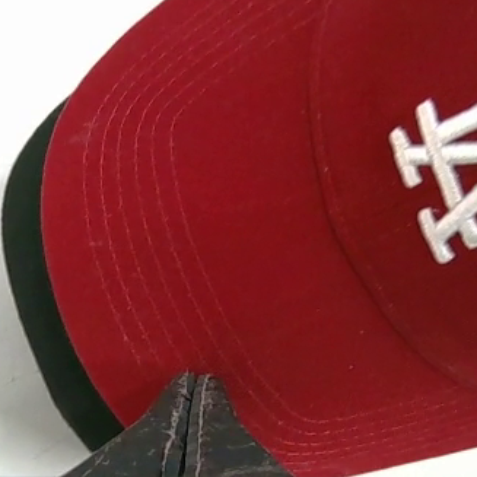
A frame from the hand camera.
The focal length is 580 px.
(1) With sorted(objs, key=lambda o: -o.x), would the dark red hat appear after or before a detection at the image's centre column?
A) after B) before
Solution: B
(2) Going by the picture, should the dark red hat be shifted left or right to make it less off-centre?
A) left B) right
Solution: A
